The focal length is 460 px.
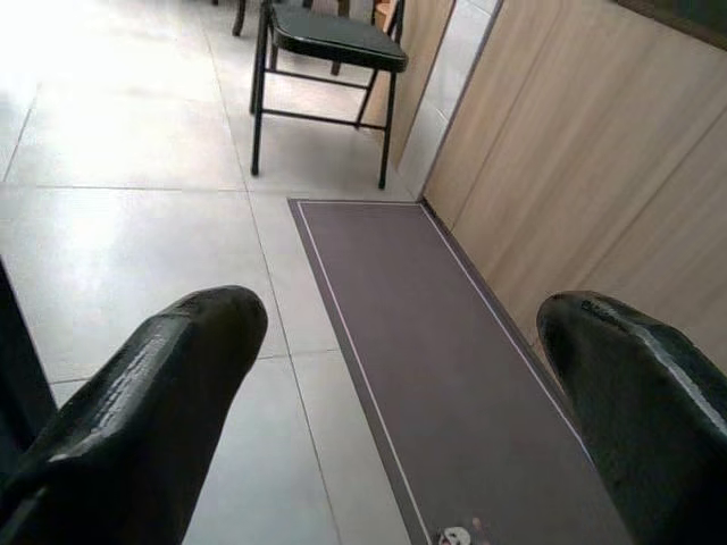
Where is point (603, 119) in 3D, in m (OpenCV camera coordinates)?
(0.509, -0.312, 0.958)

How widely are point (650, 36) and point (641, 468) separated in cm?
106.1

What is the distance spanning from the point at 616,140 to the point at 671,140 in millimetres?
107

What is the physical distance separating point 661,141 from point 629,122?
0.078 m

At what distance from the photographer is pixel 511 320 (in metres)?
1.236

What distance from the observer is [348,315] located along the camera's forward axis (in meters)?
1.102

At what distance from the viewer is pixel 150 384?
0.063 meters

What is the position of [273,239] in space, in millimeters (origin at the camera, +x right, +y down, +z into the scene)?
(-242, -78, 1246)

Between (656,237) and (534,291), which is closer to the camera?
(656,237)

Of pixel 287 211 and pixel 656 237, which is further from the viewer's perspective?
pixel 287 211

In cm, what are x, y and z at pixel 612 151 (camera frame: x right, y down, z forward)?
(52.0, -24.2, 94.4)

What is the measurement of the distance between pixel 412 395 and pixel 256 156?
0.881 m

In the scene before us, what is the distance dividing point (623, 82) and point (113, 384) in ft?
3.588

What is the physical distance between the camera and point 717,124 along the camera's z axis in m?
0.790

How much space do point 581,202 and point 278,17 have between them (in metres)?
0.980

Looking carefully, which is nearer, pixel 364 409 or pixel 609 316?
pixel 609 316

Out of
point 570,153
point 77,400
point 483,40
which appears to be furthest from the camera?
point 483,40

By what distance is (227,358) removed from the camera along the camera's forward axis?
0.287 feet

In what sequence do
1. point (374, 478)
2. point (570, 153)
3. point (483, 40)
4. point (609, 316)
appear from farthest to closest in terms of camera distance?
1. point (483, 40)
2. point (570, 153)
3. point (374, 478)
4. point (609, 316)

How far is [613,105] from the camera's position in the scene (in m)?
0.937

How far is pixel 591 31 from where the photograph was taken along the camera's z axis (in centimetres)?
97.0

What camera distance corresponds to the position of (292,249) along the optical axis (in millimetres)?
1235

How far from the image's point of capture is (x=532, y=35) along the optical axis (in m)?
1.111
